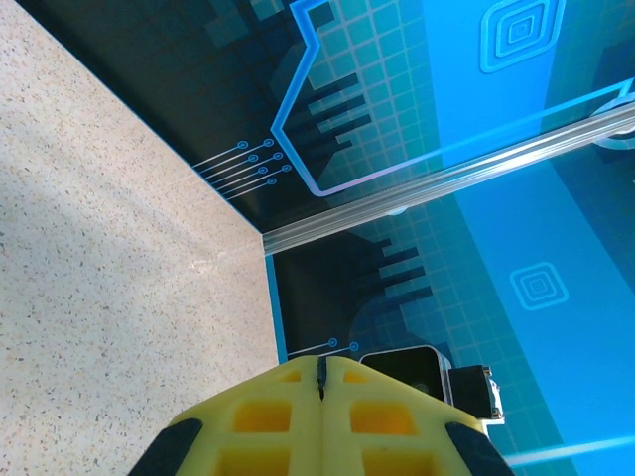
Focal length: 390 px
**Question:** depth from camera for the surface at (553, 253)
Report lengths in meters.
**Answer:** 0.682

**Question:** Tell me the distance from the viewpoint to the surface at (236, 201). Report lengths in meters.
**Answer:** 0.762

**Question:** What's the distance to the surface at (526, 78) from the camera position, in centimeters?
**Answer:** 63.1

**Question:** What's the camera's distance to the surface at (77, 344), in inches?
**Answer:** 12.7

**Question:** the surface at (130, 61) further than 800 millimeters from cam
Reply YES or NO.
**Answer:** NO.

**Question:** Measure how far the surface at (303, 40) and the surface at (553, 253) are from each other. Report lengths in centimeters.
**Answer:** 55.3

